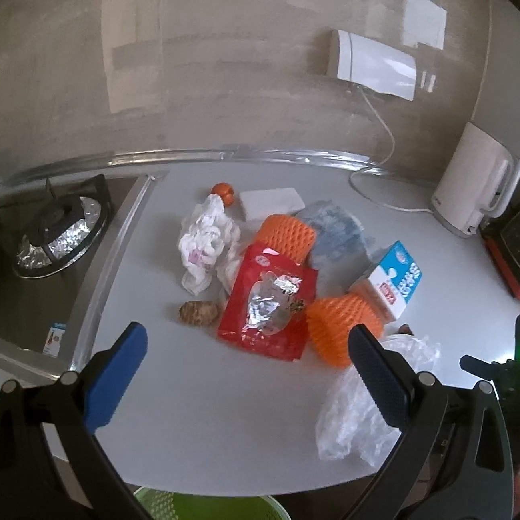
Prompt: Say which is more distant from the camera: the white block at <271, 202> or the red snack wrapper at <271, 308>.
Response: The white block.

Prompt: Would a 1.2 centimeters slot accommodate the brown scrap at <199, 312> widthwise? Answer yes or no.
Response: No.

Prompt: I need to know which is nearer the camera, the brown scrap at <199, 312> or the white counter at <211, 400>.
Response: The white counter.

Prompt: Find the depth of the crumpled white bag at <207, 244>.
Response: 29.0 centimeters.

Prompt: dist the gas stove at <51, 240> to the white block at <271, 202>?
Response: 36.1 centimeters.

Prompt: what depth is the gas stove at <51, 240> at
Response: 29.2 centimeters.

